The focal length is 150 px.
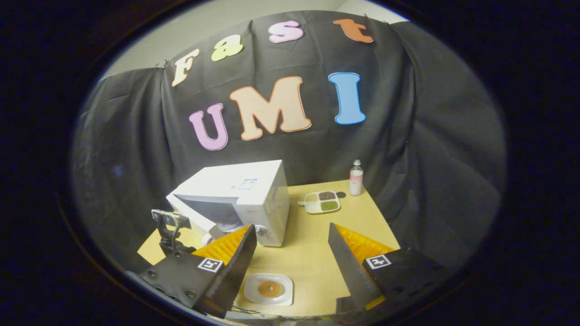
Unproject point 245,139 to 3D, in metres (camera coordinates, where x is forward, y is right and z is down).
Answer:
(0.734, -0.238, -0.163)

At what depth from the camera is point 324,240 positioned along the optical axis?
0.435 metres

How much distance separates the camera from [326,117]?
2.086 ft

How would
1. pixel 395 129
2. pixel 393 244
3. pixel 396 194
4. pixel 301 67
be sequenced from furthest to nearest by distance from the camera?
1. pixel 396 194
2. pixel 395 129
3. pixel 301 67
4. pixel 393 244

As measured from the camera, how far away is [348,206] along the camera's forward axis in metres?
0.578

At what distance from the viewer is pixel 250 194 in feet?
1.235

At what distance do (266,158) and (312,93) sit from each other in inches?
17.72

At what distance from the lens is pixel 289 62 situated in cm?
51.9

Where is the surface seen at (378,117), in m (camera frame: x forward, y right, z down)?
(0.591, 0.445, -0.278)

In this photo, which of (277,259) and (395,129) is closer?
(277,259)

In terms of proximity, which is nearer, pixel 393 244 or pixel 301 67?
pixel 393 244

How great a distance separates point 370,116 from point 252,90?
0.603m

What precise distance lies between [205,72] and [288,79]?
509 millimetres

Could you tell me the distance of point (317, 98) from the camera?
595mm

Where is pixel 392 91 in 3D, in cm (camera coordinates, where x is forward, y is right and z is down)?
(50.2, 52.5, -43.6)

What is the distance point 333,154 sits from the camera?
0.722 metres

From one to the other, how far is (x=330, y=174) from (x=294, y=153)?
238 mm

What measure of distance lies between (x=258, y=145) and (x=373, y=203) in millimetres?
653

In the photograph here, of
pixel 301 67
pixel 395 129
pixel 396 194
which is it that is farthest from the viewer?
pixel 396 194

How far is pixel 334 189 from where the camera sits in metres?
0.729

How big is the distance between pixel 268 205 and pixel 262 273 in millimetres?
268

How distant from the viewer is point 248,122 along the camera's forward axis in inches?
26.99
